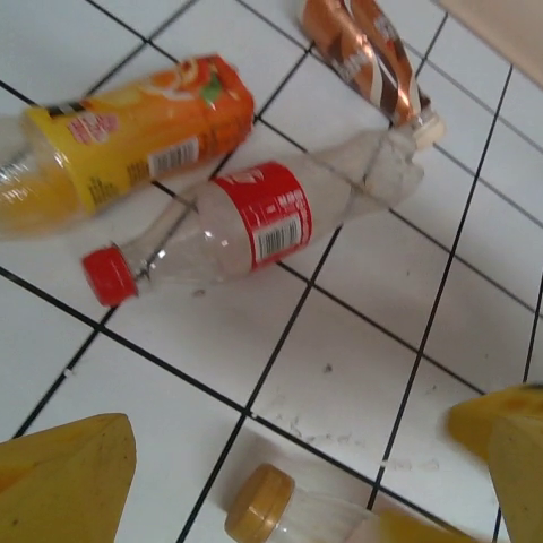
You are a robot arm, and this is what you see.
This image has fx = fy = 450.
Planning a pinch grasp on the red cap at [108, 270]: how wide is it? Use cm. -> About 2.0 cm.
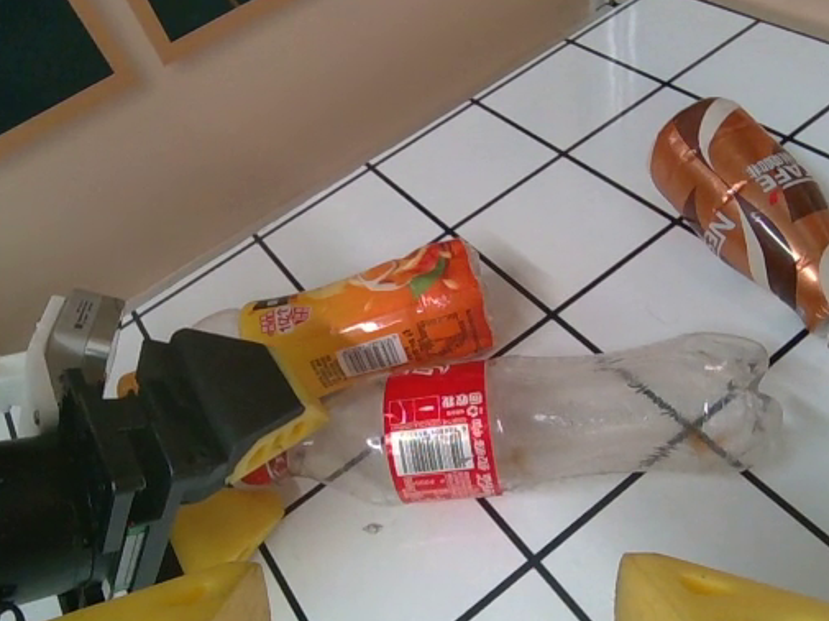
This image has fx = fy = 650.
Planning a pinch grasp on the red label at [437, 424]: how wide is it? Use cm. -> About 4.4 cm.
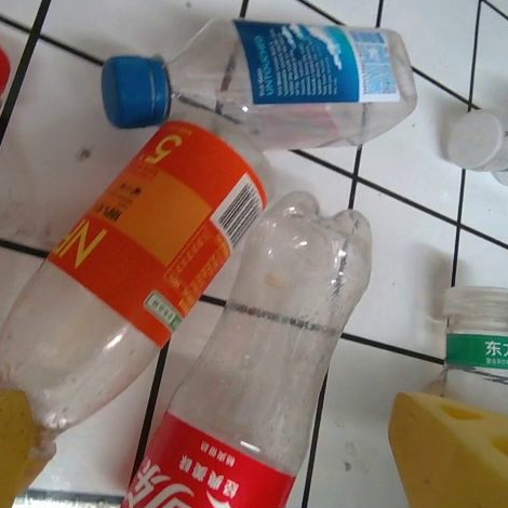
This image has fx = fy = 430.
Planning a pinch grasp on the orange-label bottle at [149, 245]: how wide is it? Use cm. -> About 7.4 cm.
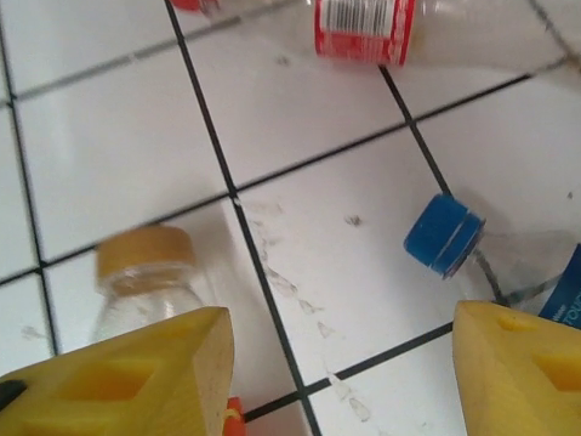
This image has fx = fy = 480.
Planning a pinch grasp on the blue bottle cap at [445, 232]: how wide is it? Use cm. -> About 2.5 cm.
